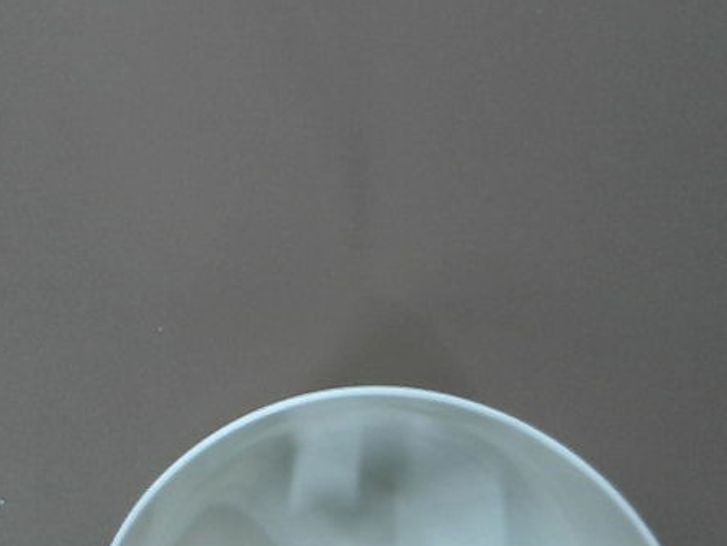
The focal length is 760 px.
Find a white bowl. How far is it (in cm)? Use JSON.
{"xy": [418, 512], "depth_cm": 17.9}
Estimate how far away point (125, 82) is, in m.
0.199
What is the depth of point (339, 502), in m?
0.181
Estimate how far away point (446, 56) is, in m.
0.190
